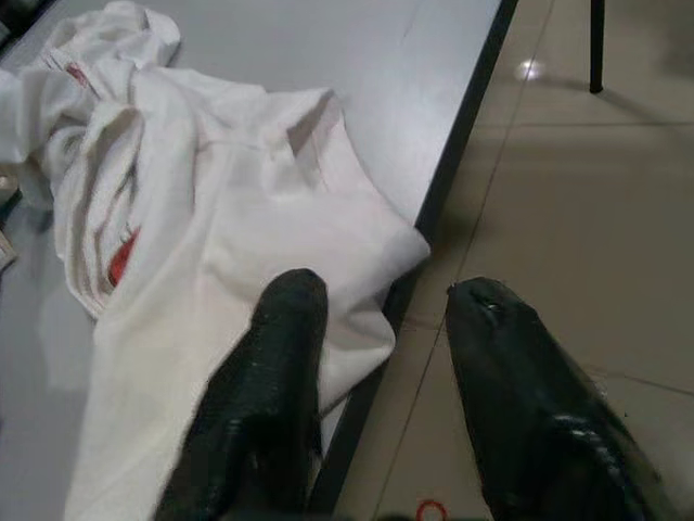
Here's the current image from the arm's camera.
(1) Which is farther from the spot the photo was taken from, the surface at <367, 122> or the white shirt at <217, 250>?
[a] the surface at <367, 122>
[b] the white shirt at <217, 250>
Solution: a
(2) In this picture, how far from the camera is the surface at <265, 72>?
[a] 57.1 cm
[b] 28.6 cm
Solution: b
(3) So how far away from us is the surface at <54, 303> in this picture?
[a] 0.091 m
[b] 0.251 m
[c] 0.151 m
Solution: b
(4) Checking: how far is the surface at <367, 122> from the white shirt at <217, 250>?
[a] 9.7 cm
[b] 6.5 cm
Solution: a
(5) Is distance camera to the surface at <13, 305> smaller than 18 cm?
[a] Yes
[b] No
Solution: b
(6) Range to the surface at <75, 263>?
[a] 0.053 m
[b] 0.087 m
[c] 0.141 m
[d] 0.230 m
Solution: d
